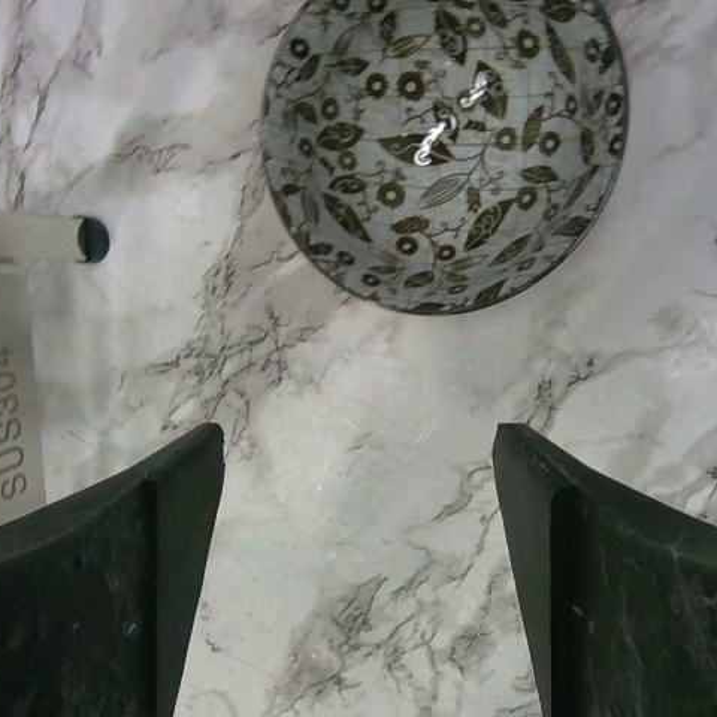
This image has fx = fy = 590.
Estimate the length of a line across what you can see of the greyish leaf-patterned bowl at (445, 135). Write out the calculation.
Physical size ~ 11.5 cm
Opposite edges: (263, 157), (620, 157)
Size in the image = 620 - 263 = 357 px
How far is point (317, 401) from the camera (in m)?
0.273
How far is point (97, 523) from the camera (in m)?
0.084
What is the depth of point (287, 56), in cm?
19.3
